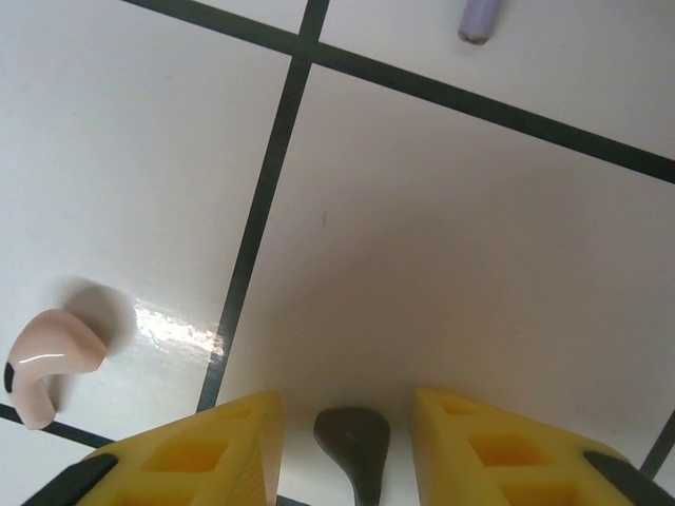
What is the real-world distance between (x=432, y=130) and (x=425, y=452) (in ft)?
0.204

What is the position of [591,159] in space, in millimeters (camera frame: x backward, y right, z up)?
(-79, 49, 19)

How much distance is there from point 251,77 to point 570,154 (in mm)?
63

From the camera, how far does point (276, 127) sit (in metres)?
0.082

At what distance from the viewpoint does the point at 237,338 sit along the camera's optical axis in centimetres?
9.3

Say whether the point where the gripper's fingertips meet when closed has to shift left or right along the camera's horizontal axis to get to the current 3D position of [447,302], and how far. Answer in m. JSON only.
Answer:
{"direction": "right", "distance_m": 0.021}

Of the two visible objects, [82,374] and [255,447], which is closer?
[255,447]

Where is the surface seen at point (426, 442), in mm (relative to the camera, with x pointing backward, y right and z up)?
(-78, 17, -35)

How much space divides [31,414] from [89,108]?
0.070m

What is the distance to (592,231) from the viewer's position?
3.24 inches

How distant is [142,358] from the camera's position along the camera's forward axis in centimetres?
9.5

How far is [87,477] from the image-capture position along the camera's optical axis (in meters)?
0.059

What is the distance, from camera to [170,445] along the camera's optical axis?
0.227 feet

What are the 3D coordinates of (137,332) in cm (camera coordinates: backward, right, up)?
(-9.4, -4.5, -1.7)

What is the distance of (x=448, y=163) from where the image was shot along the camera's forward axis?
0.081m

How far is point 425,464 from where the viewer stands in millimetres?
79

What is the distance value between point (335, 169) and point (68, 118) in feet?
0.183

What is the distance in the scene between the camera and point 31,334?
8.4cm

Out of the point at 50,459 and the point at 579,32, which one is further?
the point at 50,459

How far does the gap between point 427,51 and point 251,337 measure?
0.068 meters

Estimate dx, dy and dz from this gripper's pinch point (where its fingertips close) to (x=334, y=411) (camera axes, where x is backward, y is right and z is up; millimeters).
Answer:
(0, -3, 0)

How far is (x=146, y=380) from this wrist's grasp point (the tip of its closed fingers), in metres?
0.047

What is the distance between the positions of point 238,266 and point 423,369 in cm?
4.6
